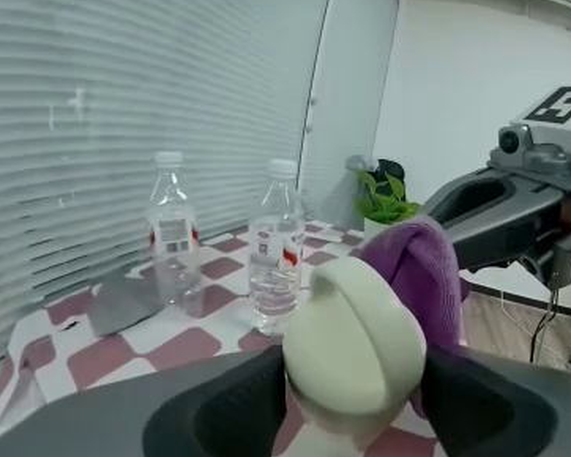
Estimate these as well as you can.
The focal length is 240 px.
[request] is the camera less than 3 centimetres away from the surface at <445, 413>
Write 1 for yes and 0 for no.
[reply] 0
[request] How far back is the surface at <466, 74> relative to the surface at <472, 222>, as seen by the camera? Round it. Say it as you would aloud.
[reply] One hundred nineteen centimetres.
[request] Find the real distance, not the image one, between the surface at <507, 155> and the surface at <445, 413>. Round it. Say it as you would aloud.
[reply] Nineteen centimetres.
